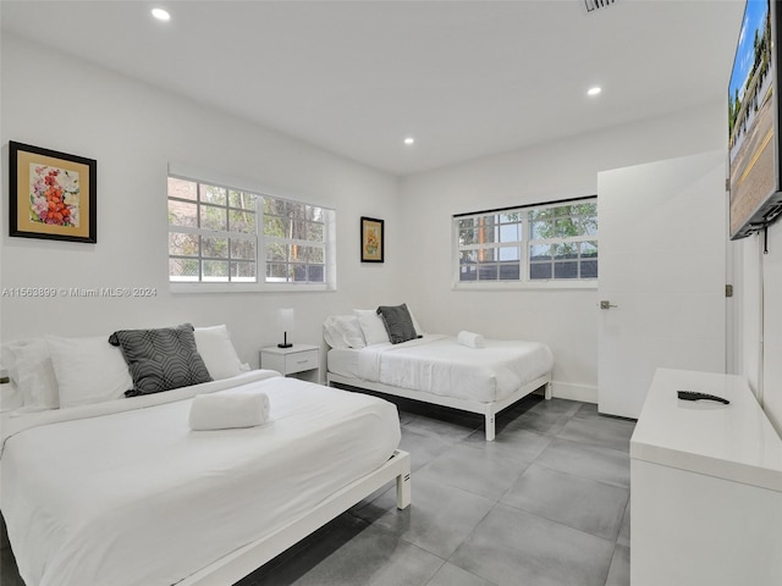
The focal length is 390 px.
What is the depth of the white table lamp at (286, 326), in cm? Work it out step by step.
Opposite edges: (286, 308), (286, 348)
Actual size across the view ≈ 37.7 cm
Size in the image = 348 - 308 = 40 px
Depth = focal length * actual size / size in the image = 390 * 37.7 / 40 = 367.6 cm
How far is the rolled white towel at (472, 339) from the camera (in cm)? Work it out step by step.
Opposite edges: (456, 336), (485, 343)
Actual size across the view ≈ 29.4 cm
Size in the image = sqrt((485 - 456)^2 + (343 - 336)^2) = 30 px
Depth = focal length * actual size / size in the image = 390 * 29.4 / 30 = 382.2 cm
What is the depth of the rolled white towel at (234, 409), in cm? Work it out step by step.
Opposite edges: (189, 413), (270, 408)
Actual size across the view ≈ 36.1 cm
Size in the image = sqrt((270 - 189)^2 + (413 - 408)^2) = 81 px
Depth = focal length * actual size / size in the image = 390 * 36.1 / 81 = 173.8 cm
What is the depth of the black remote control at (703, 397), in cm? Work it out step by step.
Opposite edges: (676, 395), (728, 400)
Actual size across the view ≈ 20.7 cm
Size in the image = sqrt((728 - 676)^2 + (400 - 395)^2) = 52 px
Depth = focal length * actual size / size in the image = 390 * 20.7 / 52 = 155.2 cm
